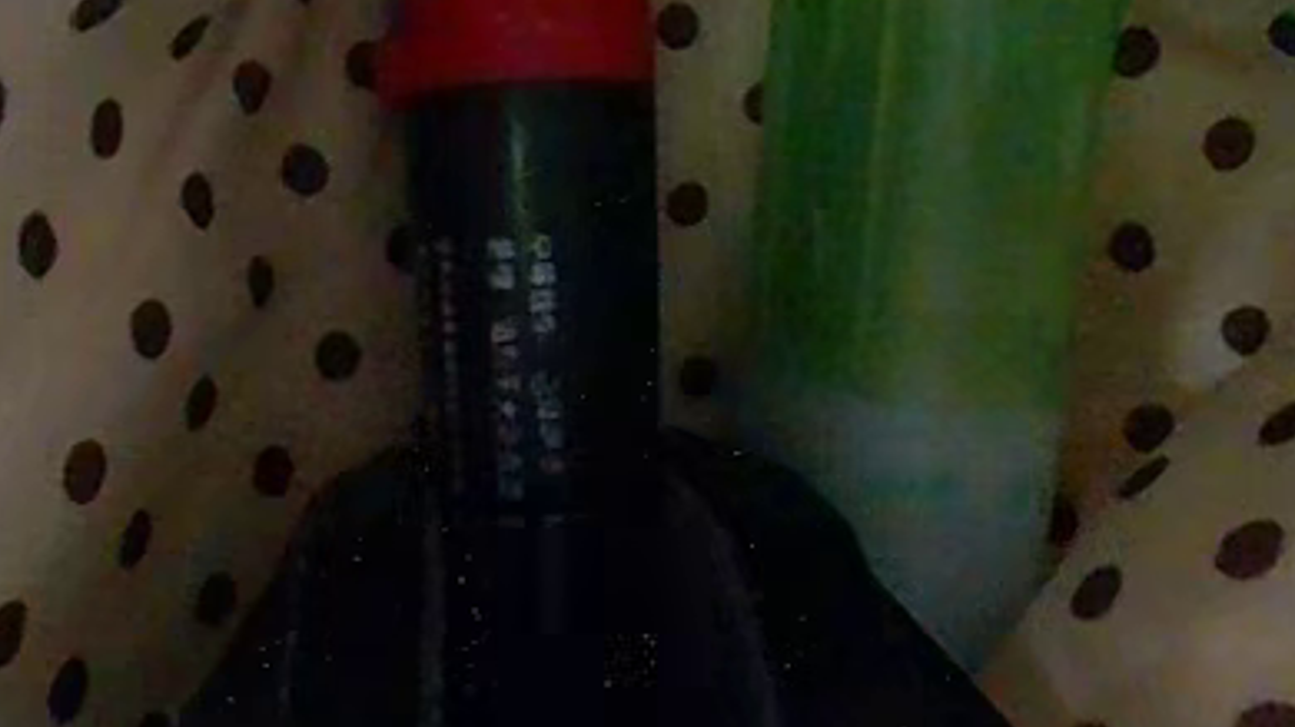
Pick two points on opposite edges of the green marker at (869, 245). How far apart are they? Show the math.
Real size ~ 2.4 cm
Edges: (749, 227), (1084, 277)
Size in pixels = sqrt((1084 - 749)**2 + (277 - 227)**2) = 339 px
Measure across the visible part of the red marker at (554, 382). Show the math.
Real size ~ 1.6 cm
Edges: (427, 388), (656, 378)
Size in pixels = sqrt((656 - 427)**2 + (388 - 378)**2) = 229 px
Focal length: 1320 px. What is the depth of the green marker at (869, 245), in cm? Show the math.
Distance from the camera = focal length * real size / size in pixels = 1320 * 2.4 / 339 = 9.3 cm
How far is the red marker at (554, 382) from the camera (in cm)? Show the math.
Distance from the camera = focal length * real size / size in pixels = 1320 * 1.6 / 229 = 9.2 cm
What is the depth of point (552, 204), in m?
0.094
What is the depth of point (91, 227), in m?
0.086
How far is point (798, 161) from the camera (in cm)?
9.7
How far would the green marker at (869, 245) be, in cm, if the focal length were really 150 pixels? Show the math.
Distance from the camera = focal length * real size / size in pixels = 150 * 2.4 / 339 = 1.1 cm
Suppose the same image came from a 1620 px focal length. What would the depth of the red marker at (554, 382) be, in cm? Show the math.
Distance from the camera = focal length * real size / size in pixels = 1620 * 1.6 / 229 = 11.3 cm
